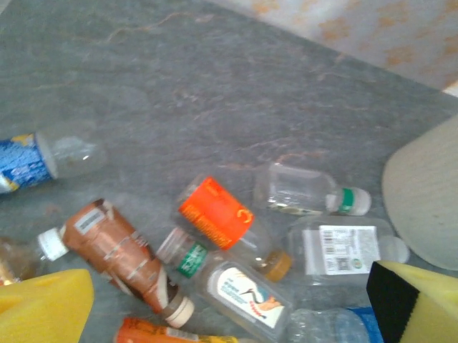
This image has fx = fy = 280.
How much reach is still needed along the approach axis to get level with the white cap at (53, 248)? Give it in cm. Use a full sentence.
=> Along the tool axis, the white cap at (53, 248) sits beyond the tool tip by 14.7 cm.
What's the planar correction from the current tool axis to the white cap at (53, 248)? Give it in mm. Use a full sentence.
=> The in-plane displacement from the gripper axis to the white cap at (53, 248) amounts to 177 mm left and 119 mm down.
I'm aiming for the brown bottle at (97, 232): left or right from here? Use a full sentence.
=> In the photo, the brown bottle at (97, 232) is found to the left of the gripper.
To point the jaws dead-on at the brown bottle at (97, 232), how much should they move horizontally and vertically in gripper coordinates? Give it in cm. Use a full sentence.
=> To line the gripper up with the brown bottle at (97, 232) in its own frame, it should move 13.2 cm left and 10.5 cm down.
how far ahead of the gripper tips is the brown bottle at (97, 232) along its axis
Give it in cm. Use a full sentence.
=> The approach-axis offset between the TCP and the brown bottle at (97, 232) is 15.5 cm.
